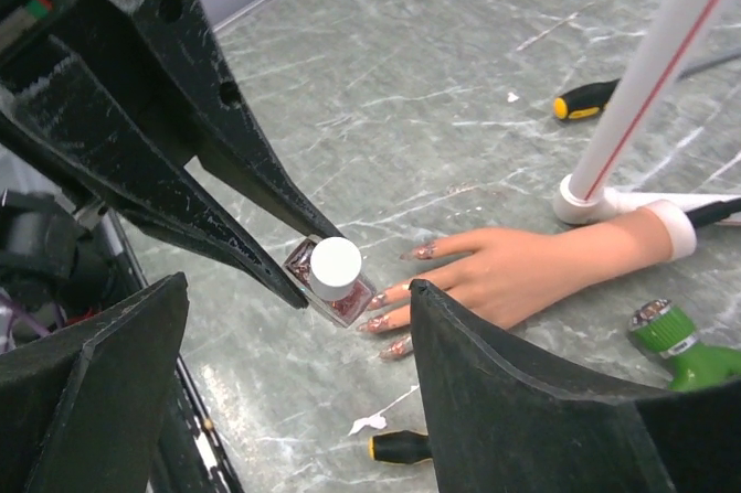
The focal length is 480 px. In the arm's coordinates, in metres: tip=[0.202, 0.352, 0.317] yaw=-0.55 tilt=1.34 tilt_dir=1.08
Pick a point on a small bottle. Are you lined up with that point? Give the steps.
Small bottle: at (324, 261)
Going straight down, the gripper lands at: (394, 398)
Offset right in the image ≈ 0.009 m, after correcting for the viewing angle (in raw pixels, the point is left of the landing spot)
Offset up in the image ≈ 0.006 m
Image right, in the arm's axes = (cos(yaw), sin(yaw)) = (cos(-0.55), sin(-0.55)) = (0.853, -0.523)
Image up, in the arm's axes = (-sin(yaw), cos(yaw)) = (0.523, 0.853)
Move = offset right × image right + offset up × image up = 0.009 × (0.853, -0.523) + 0.006 × (0.523, 0.853) = (0.011, 0.000) m
Goal = tip + move = (0.202, 0.352) + (0.011, 0.000) = (0.213, 0.352) m
Length of the move = √(0.011² + 0.000²) = 0.011 m
Lined up (within 0.02 m)? 0.011 < 0.02, so yes
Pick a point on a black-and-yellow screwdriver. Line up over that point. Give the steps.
Black-and-yellow screwdriver: at (580, 104)
Going straight down, the gripper lands at: (394, 398)
Offset right in the image ≈ 0.201 m
Offset up in the image ≈ 0.259 m
Image right, in the arm's axes = (cos(yaw), sin(yaw)) = (cos(-0.55), sin(-0.55)) = (0.853, -0.523)
Image up, in the arm's axes = (-sin(yaw), cos(yaw)) = (0.523, 0.853)
Move = offset right × image right + offset up × image up = 0.201 × (0.853, -0.523) + 0.259 × (0.523, 0.853) = (0.307, 0.116) m
Goal = tip + move = (0.202, 0.352) + (0.307, 0.116) = (0.509, 0.468) m
Length of the move = √(0.307² + 0.116²) = 0.328 m
Already lined up (within 0.02 m)? 0.328 ≥ 0.02, so no
